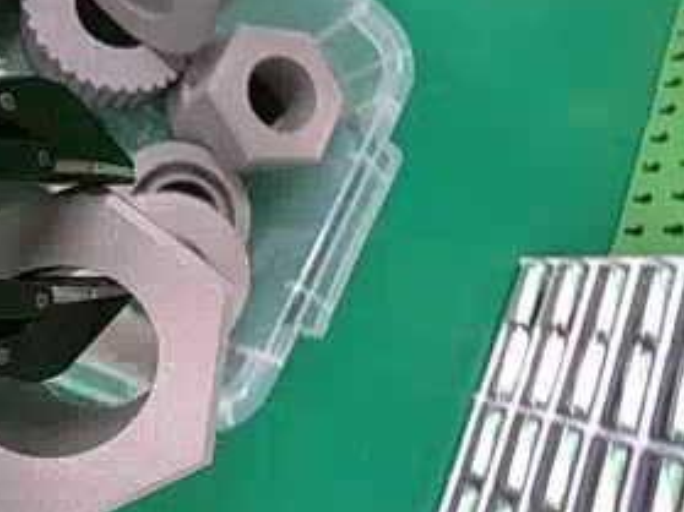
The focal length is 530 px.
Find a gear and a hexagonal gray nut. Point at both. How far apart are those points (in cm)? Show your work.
Gear: pixel (82, 52), depth ≈ 32.3 cm
Hexagonal gray nut: pixel (288, 99), depth ≈ 38.6 cm
Offset in the image plane ≈ 12.1 cm
Depth offset = 38.6 - 32.3 = 6.3 cm
Distance = √(offset in the image plane² + depth offset²) = √(12.1² + 6.3²) = 13.6 cm
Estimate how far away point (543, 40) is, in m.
0.654
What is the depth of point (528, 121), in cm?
63.1
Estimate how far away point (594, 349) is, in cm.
47.9
